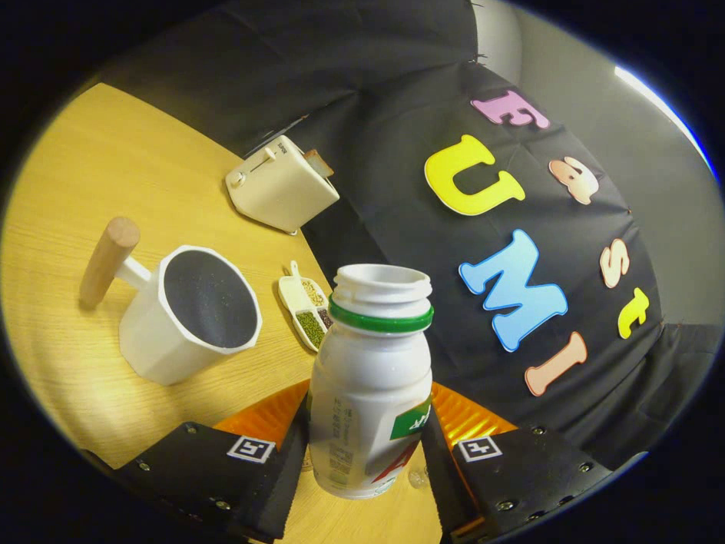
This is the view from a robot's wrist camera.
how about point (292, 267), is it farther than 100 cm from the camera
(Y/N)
N.

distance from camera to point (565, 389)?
It's 57.9 cm away.

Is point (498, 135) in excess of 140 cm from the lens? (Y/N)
N.

